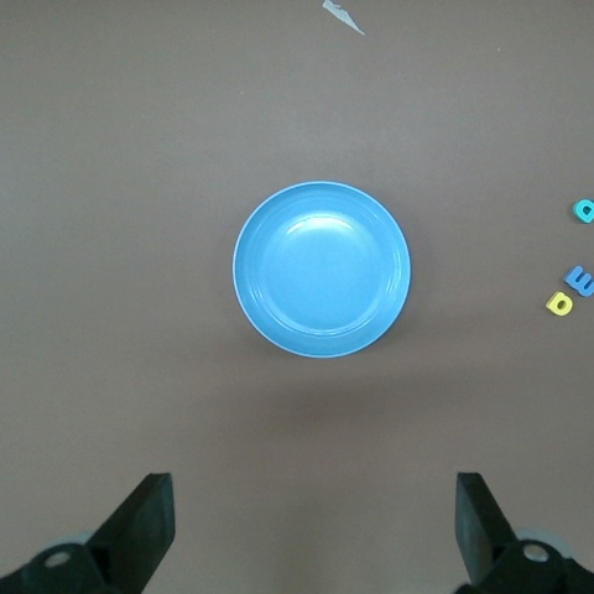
If the gripper moves 90cm in the direction it points, is it still short of the round mid-blue plate at (x=322, y=269), or not?

no

The round mid-blue plate at (x=322, y=269): how far above or below the gripper axis, as the wrist camera sees it in centimetres?

up: 6.6cm

